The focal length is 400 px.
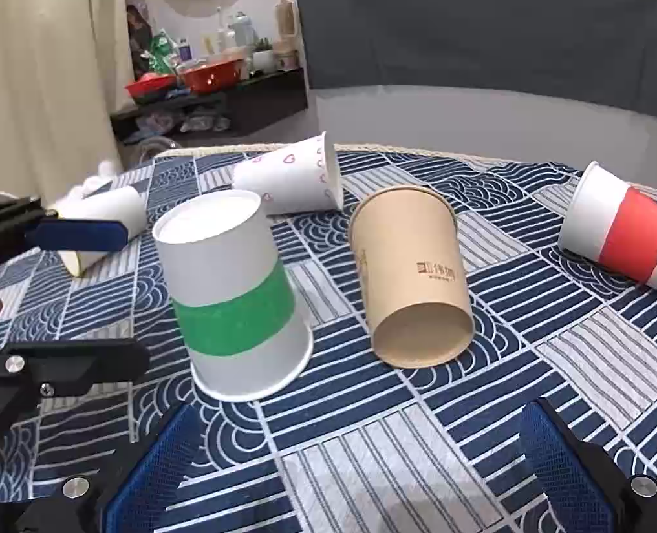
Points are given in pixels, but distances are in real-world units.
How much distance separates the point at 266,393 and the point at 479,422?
107 millimetres

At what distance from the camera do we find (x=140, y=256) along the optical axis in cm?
35.0

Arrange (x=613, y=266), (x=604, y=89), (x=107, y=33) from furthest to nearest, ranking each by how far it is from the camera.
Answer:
(x=107, y=33) > (x=604, y=89) > (x=613, y=266)

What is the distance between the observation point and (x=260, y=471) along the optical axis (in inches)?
6.29

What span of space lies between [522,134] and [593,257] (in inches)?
30.96

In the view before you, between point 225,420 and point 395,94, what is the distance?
3.327 ft

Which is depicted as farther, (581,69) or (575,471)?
(581,69)

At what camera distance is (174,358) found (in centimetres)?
22.9

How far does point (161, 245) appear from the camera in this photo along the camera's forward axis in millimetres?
162

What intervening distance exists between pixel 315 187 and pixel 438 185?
0.137m

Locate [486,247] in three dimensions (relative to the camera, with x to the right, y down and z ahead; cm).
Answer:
(11.9, -1.6, 28.5)

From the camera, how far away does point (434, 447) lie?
6.23 inches

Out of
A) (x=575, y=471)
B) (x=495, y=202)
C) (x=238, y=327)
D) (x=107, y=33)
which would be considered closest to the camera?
(x=575, y=471)

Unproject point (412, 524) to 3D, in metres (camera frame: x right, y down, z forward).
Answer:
(0.032, 0.101, 0.129)

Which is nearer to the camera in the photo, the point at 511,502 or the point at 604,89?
the point at 511,502

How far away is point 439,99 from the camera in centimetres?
95.3

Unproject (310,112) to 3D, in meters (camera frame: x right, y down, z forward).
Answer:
(-0.060, -0.481, 1.175)

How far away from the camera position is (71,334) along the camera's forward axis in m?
0.263

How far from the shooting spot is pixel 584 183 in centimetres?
22.3

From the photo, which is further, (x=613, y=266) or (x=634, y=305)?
(x=613, y=266)

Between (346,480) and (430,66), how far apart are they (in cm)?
100.8

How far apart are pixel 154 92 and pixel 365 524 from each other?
1371 mm

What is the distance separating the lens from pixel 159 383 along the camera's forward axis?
0.695 ft
